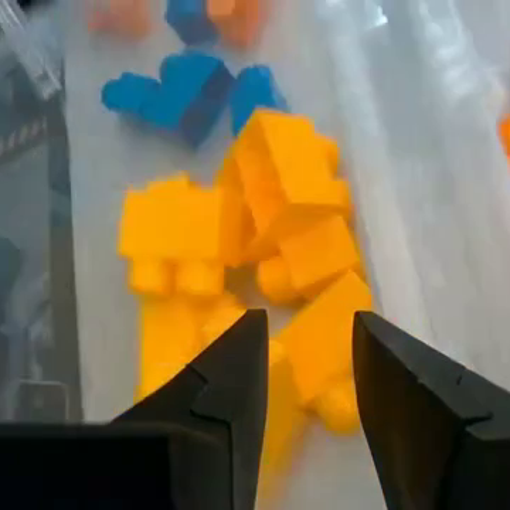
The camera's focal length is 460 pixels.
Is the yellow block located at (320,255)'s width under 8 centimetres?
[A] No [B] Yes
B
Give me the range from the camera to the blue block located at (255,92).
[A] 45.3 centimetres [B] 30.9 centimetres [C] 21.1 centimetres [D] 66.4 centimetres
B
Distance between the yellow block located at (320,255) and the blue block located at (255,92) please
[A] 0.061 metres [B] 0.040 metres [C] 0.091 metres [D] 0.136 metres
D
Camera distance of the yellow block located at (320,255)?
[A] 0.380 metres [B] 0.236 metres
B
